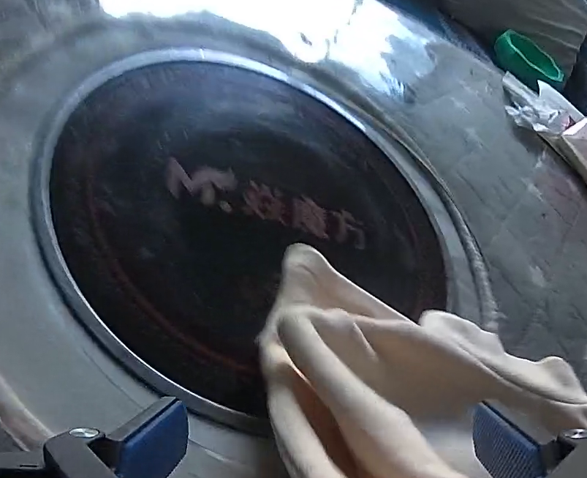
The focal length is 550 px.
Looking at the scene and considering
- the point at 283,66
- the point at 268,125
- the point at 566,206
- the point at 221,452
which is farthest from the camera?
the point at 566,206

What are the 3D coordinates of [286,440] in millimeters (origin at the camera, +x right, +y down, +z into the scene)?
(-3, 67, 173)

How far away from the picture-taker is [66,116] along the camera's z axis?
0.245 metres

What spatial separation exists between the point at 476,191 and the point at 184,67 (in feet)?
0.758

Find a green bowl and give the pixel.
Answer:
(528,53)

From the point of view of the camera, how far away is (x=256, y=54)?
35.7 centimetres

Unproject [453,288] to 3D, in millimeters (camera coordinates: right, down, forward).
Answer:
(96, 29, 315)

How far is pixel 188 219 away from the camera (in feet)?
0.814

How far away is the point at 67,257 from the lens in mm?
205

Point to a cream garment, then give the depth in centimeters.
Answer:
[365, 402], 17.3 centimeters

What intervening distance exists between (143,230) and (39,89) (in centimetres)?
9.6

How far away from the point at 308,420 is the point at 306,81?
25.5 centimetres

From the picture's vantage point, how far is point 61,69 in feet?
0.857

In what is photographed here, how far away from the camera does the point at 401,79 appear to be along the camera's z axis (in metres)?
0.448

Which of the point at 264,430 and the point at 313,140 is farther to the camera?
the point at 313,140

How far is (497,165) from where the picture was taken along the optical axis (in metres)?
0.443

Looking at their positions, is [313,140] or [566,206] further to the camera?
[566,206]

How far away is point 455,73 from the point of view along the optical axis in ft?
1.718

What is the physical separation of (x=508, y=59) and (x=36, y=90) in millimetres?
1639
